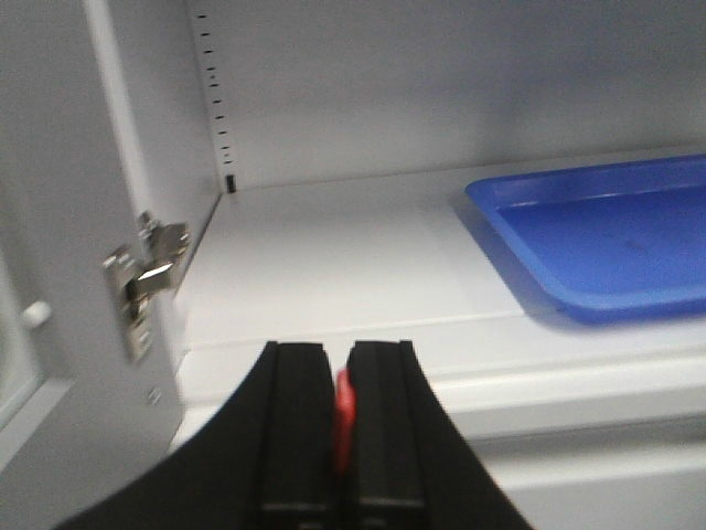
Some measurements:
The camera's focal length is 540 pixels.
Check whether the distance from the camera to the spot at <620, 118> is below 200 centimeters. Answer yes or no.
yes

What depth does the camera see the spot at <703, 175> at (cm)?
About 59.2 centimeters.

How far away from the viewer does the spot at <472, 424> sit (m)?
Close to 0.338 meters.

